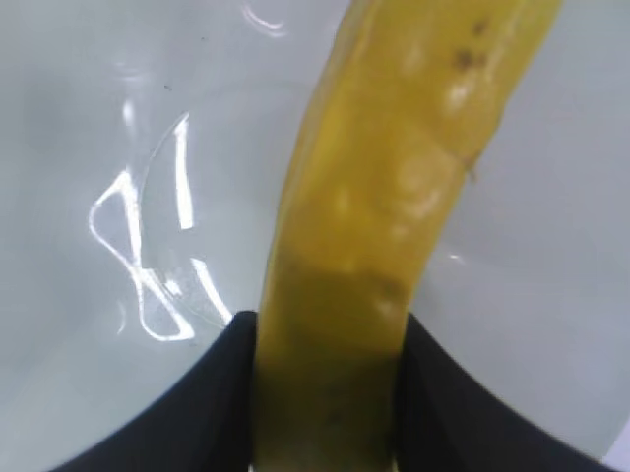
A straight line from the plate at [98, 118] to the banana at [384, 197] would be 12 centimeters long.
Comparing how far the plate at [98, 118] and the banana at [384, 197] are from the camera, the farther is the plate.
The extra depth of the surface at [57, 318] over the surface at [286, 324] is 8 centimeters.
